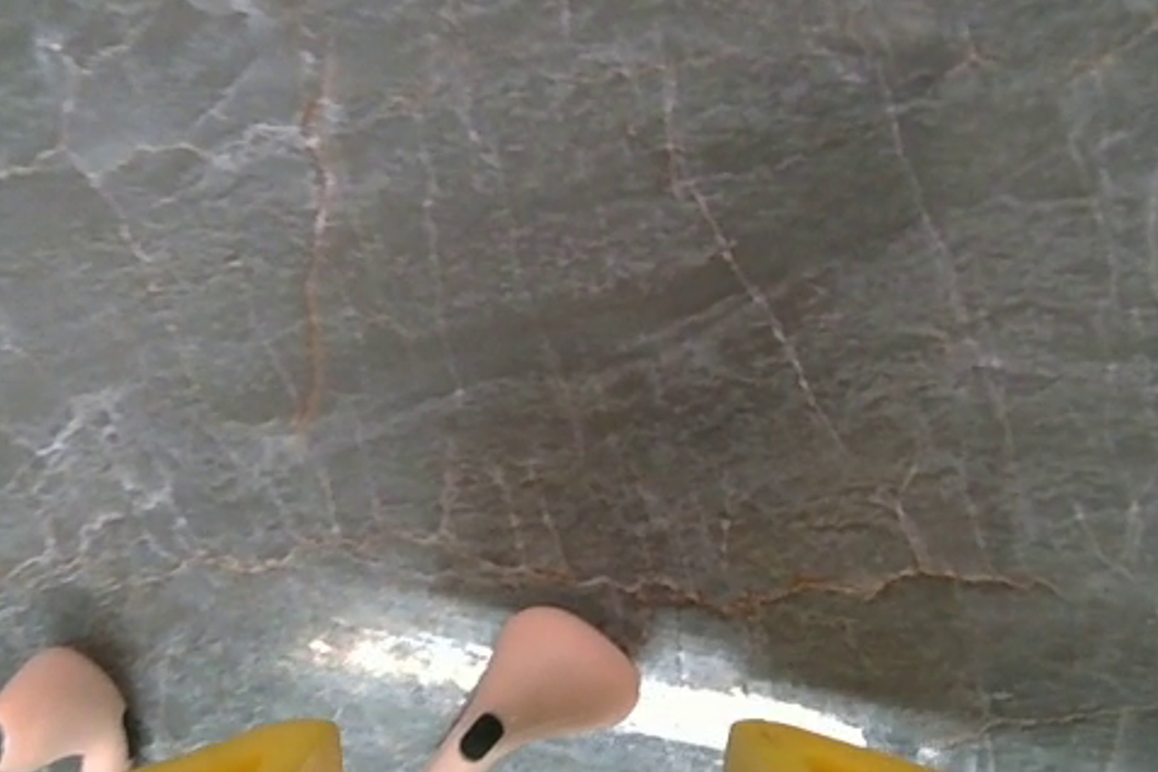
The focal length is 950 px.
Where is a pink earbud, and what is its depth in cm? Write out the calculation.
Location: (59, 710)
Opposite edges: (53, 649), (53, 761)
Span in pixels = 761 − 649 = 112 px
Actual span ≈ 1.4 cm
Distance from the camera = focal length × actual span / span in pixels = 950 × 1.4 / 112 = 11.9 cm
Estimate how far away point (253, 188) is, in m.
0.106
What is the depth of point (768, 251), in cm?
9.4
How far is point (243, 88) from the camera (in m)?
0.104
